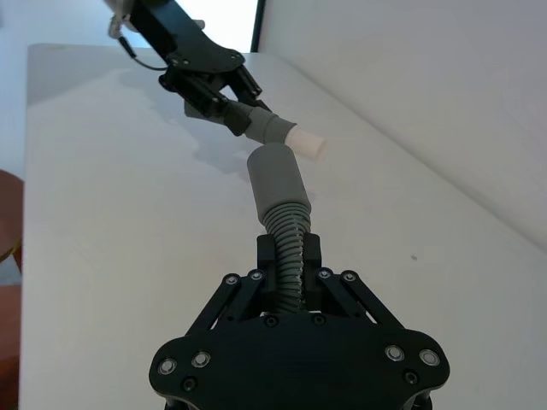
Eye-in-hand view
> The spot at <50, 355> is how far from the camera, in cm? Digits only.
21.9
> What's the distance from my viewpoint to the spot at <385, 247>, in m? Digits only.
0.365
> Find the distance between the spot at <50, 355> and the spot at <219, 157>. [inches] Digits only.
10.7
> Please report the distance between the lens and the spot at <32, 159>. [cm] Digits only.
37.3
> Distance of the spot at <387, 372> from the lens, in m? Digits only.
0.101
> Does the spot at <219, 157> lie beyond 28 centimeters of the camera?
Yes
